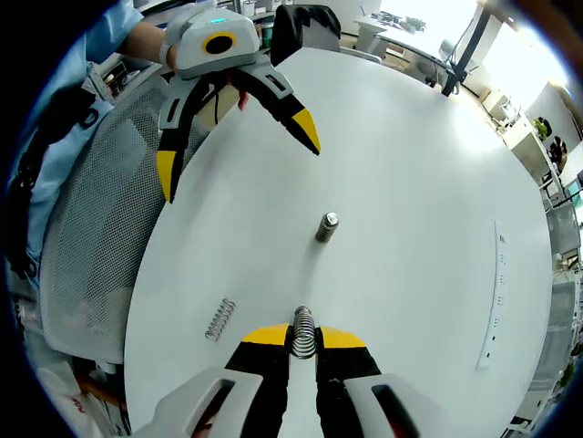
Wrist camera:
- Depth to the held spring @ (304, 329), please.
- 107 mm
- How much is the distance from the held spring @ (304, 329) to the surface at (327, 295)?
- 102 mm
- Of the surface at (143, 257) and the surface at (183, 87), which is a longer way from the camera?
- the surface at (143, 257)
- Camera-wise, the surface at (337, 128) or the surface at (327, 295), which is closer?
- the surface at (327, 295)
- Say the depth of the surface at (191, 265).
- 207 mm
